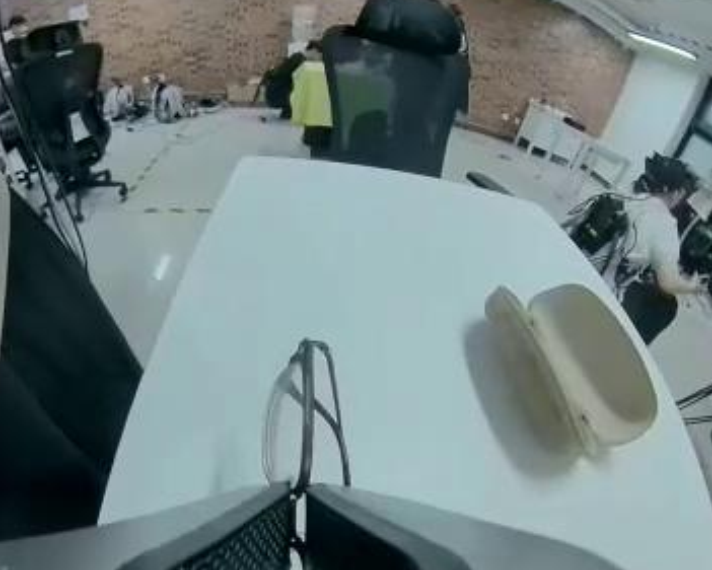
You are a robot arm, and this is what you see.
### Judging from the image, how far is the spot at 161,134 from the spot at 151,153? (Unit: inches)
A straight line from the spot at 161,134 to the spot at 151,153 would be 21.9 in long.

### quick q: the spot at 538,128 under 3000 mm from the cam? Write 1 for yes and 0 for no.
0

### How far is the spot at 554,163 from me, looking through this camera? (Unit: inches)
The z-distance from the camera to the spot at 554,163 is 185.8 in.

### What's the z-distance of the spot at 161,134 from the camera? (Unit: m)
Measured from the camera, the spot at 161,134 is 2.741 m away.

